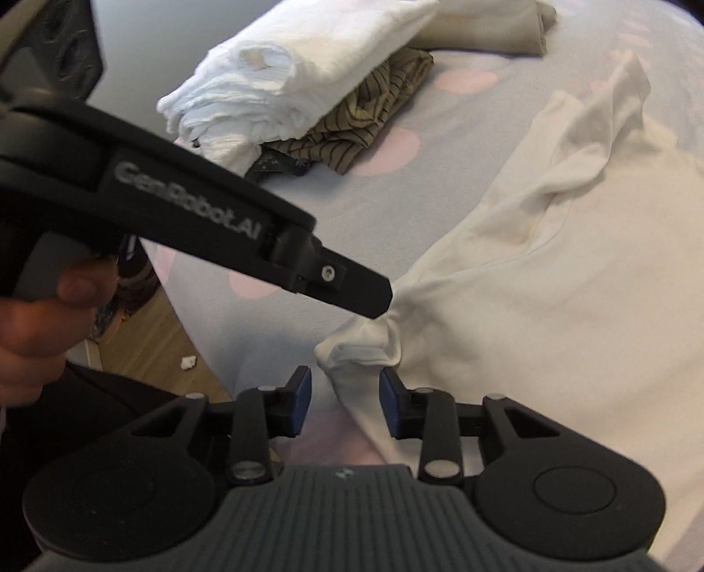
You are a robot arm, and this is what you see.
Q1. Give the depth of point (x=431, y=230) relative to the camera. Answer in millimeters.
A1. 224 millimeters

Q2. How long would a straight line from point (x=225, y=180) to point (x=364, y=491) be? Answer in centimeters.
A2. 7.2 centimeters

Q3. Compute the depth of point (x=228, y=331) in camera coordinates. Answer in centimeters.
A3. 25.8 centimeters

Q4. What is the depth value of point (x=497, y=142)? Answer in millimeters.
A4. 238 millimeters

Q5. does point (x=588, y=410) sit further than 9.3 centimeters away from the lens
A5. yes

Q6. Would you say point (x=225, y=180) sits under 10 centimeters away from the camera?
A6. yes

